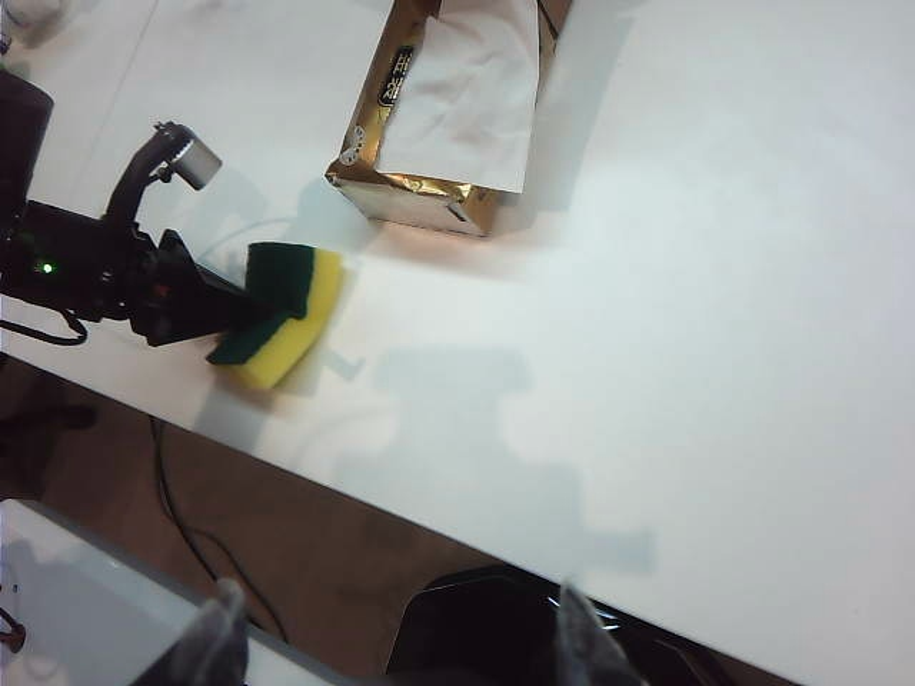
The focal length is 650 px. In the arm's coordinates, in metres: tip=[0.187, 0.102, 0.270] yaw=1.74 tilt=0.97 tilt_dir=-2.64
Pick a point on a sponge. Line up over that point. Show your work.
Sponge: pixel (290, 277)
Spot straight below the gripper: (677, 588)
Offset right in the image ≈ -0.233 m
Offset up in the image ≈ 0.192 m
Image right, in the arm's axes = (cos(yaw), sin(yaw)) = (cos(1.74), sin(1.74)) = (-0.168, 0.986)
Image up, in the arm's axes = (-sin(yaw), cos(yaw)) = (-0.986, -0.168)
Move = offset right · image right + offset up · image up = -0.233 · (-0.168, 0.986) + 0.192 · (-0.986, -0.168) = (-0.150, -0.262) m
Target = tip + move = (0.187, 0.102) + (-0.150, -0.262) = (0.037, -0.160) m
Distance to move = √((-0.150)² + (-0.262)²) = 0.302 m
Lined up before moving (within 0.02 m)? 0.302 ≥ 0.02, so no
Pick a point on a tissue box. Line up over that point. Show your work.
Tissue box: pixel (405, 199)
Spot straight below the gripper: (677, 588)
Offset right in the image ≈ -0.130 m
Offset up in the image ≈ 0.214 m
Image right, in the arm's axes = (cos(yaw), sin(yaw)) = (cos(1.74), sin(1.74)) = (-0.168, 0.986)
Image up, in the arm's axes = (-sin(yaw), cos(yaw)) = (-0.986, -0.168)
Move = offset right · image right + offset up · image up = -0.130 · (-0.168, 0.986) + 0.214 · (-0.986, -0.168) = (-0.189, -0.164) m
Target = tip + move = (0.187, 0.102) + (-0.189, -0.164) = (-0.002, -0.062) m
Distance to move = √((-0.189)² + (-0.164)²) = 0.250 m
Lined up before moving (within 0.02 m)? 0.250 ≥ 0.02, so no
